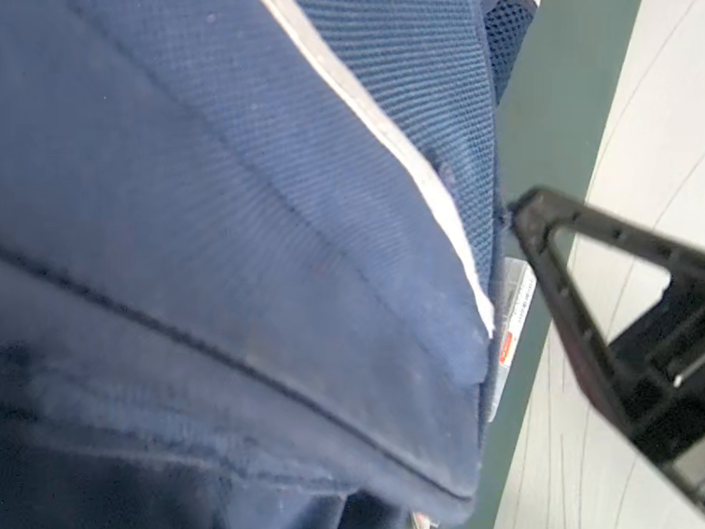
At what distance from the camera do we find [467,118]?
16.1 cm

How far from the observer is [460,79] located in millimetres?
154

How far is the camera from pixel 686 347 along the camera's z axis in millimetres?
245

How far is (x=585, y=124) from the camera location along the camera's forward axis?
69.7cm

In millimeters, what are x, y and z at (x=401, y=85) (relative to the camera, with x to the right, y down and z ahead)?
(8, -33, 131)

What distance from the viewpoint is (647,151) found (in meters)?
0.78

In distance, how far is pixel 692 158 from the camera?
0.76 metres

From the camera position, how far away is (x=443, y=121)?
15.0 centimetres

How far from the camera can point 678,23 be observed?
2.604ft

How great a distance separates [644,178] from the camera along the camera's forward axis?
2.538ft
